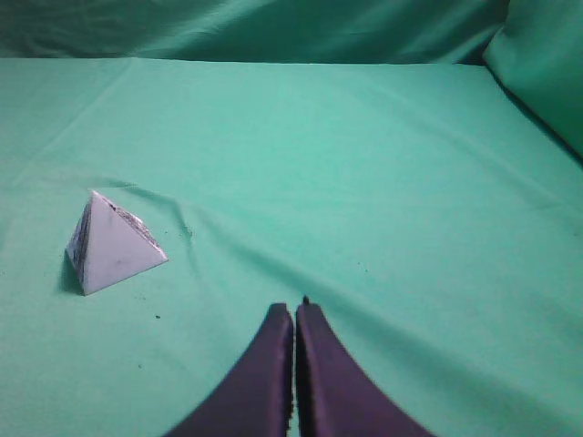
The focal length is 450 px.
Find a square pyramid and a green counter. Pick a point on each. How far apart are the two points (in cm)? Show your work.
Square pyramid: at (109, 246), depth: about 31.5 cm
Green counter: at (383, 182), depth: about 40.7 cm
Difference across the image: about 21.6 cm
Depth difference = 40.7 - 31.5 = 9.2 cm
Distance = sqrt(difference across the image^2 + depth difference^2) = sqrt(21.6^2 + 9.2^2) = 23.5 cm
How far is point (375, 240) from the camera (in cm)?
34.3
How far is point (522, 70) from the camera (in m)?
0.521
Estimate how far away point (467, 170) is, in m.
0.417
